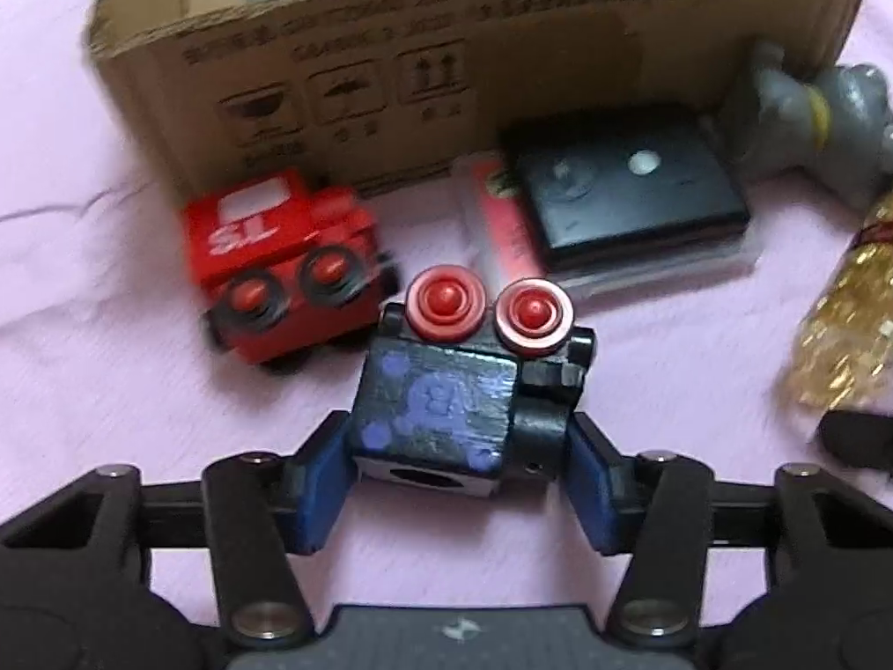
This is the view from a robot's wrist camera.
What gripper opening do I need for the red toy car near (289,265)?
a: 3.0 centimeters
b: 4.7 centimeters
b
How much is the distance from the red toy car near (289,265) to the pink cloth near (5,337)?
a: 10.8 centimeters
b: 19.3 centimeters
a
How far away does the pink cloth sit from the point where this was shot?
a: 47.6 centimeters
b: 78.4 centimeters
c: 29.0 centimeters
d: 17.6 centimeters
d
